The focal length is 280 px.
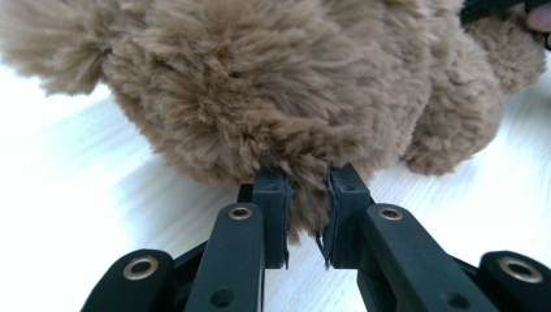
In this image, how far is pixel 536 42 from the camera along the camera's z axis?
19.6 cm

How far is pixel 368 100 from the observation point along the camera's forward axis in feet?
0.296

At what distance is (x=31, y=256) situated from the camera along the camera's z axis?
12.8 cm

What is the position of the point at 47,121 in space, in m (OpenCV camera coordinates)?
(-0.139, -0.021, 0.171)

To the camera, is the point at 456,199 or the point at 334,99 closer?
the point at 334,99

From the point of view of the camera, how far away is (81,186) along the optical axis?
15.1 centimetres

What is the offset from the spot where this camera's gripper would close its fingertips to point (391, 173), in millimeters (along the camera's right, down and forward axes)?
(68, 4, 75)

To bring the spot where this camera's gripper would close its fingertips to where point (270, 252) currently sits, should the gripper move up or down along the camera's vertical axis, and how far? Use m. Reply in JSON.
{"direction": "down", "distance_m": 0.020}

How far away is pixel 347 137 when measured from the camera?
0.090 meters

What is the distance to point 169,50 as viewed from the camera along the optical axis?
3.10 inches

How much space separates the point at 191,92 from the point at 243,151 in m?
0.023

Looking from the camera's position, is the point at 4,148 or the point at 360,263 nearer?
the point at 360,263

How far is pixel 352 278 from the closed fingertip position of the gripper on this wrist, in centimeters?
7.0

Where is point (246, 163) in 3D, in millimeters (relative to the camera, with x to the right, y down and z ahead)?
(-9, 2, 89)

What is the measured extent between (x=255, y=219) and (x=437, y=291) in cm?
4.0

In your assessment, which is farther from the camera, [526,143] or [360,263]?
[526,143]

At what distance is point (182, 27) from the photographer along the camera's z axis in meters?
0.078

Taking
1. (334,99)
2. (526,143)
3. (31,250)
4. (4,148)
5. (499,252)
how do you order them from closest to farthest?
(499,252) → (334,99) → (31,250) → (4,148) → (526,143)

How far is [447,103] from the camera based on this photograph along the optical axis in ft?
0.542

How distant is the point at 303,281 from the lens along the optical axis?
0.140 metres

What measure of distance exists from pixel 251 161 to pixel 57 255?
11.1 centimetres

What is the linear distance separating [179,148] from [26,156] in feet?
0.416

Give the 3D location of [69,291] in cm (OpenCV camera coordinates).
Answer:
(-9.0, 5.9, 12.2)

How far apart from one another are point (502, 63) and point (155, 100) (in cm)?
23.5

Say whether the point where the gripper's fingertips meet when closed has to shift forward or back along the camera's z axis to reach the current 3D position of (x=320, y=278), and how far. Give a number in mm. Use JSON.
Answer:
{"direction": "forward", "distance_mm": 29}

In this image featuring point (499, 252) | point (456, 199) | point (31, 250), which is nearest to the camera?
point (499, 252)
